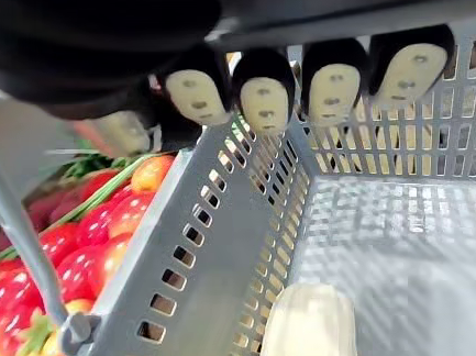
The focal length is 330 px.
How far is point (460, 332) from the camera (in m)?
0.27
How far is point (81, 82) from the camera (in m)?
0.06
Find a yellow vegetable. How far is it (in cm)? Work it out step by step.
Pixel: (309, 349)
Opposite edges: (265, 334), (354, 334)
Size in pixels = 354 − 265 = 89 px
Physical size ≈ 6.7 cm
Depth = focal length × physical size / size in pixels = 330 × 6.7 / 89 = 24.8 cm
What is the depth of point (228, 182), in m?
0.26
